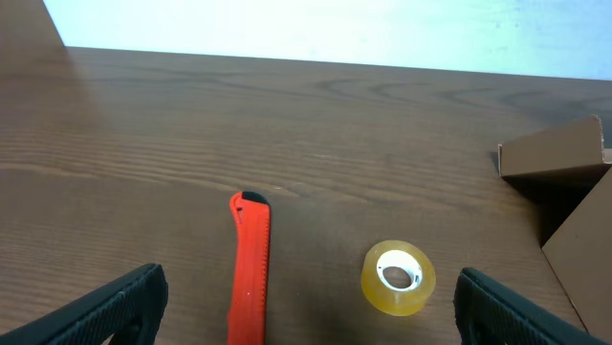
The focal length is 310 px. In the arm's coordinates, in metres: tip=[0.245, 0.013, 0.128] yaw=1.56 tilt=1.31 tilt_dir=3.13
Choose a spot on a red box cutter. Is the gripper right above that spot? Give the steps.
Red box cutter: pixel (250, 206)
Going straight down, the gripper lands: below the picture
Error right in the picture ≈ -0.051 m
Error up in the picture ≈ 0.143 m
Picture right, in the arm's axes = (cos(yaw), sin(yaw)) = (cos(1.56), sin(1.56)) = (0.011, 1.000)
Picture up, in the arm's axes = (-sin(yaw), cos(yaw)) = (-1.000, 0.011)
Move = error right · picture right + error up · picture up = -0.051 · (0.011, 1.000) + 0.143 · (-1.000, 0.011) = (-0.144, -0.049) m
Target = tip + move = (0.245, 0.013) + (-0.144, -0.049) = (0.101, -0.036) m
Length of the move = √((-0.144)² + (-0.049)²) = 0.152 m
Lined up (within 0.02 m)? 0.152 ≥ 0.02, so no
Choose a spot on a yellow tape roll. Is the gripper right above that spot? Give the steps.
Yellow tape roll: pixel (396, 301)
Going straight down, the gripper lands: below the picture
Error right in the picture ≈ 0.066 m
Error up in the picture ≈ 0.059 m
Picture right, in the arm's axes = (cos(yaw), sin(yaw)) = (cos(1.56), sin(1.56)) = (0.011, 1.000)
Picture up, in the arm's axes = (-sin(yaw), cos(yaw)) = (-1.000, 0.011)
Move = error right · picture right + error up · picture up = 0.066 · (0.011, 1.000) + 0.059 · (-1.000, 0.011) = (-0.058, 0.067) m
Target = tip + move = (0.245, 0.013) + (-0.058, 0.067) = (0.187, 0.080) m
Length of the move = √((-0.058)² + 0.067²) = 0.089 m
Lined up (within 0.02 m)? 0.089 ≥ 0.02, so no
